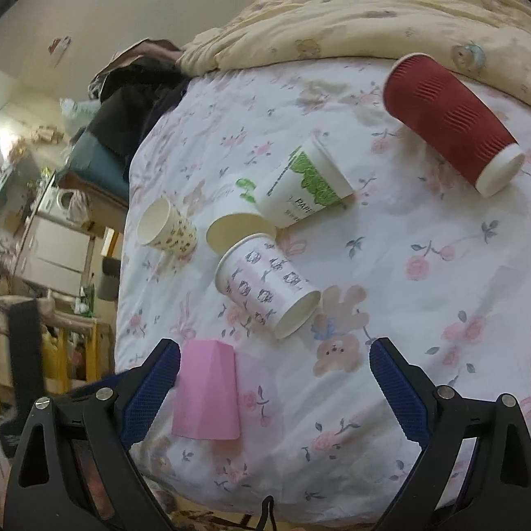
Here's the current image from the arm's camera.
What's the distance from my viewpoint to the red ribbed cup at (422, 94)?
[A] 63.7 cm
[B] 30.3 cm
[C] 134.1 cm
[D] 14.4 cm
D
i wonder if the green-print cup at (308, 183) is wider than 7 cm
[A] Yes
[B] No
B
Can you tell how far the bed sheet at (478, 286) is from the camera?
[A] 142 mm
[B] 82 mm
A
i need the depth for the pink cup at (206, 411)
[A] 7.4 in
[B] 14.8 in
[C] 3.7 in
A
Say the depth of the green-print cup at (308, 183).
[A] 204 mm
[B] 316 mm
A
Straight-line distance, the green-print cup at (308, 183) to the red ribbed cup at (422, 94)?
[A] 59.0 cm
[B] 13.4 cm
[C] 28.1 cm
B
